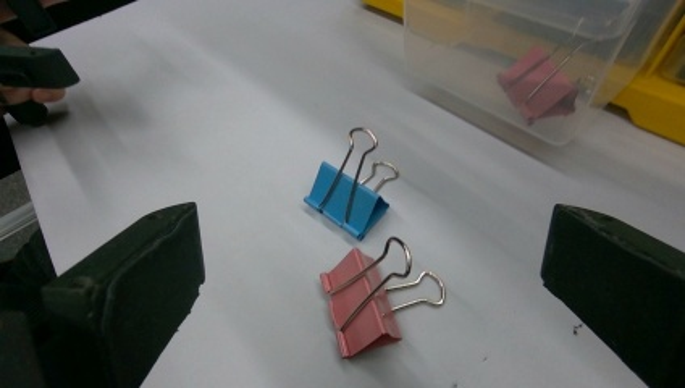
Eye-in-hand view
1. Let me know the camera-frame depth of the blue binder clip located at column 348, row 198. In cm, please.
18.9
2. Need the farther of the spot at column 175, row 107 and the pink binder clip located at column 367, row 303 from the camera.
spot at column 175, row 107
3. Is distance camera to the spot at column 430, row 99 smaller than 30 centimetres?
yep
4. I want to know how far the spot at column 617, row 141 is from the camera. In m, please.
0.210
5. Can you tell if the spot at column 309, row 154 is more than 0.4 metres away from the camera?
nope
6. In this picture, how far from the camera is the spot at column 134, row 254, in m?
0.062
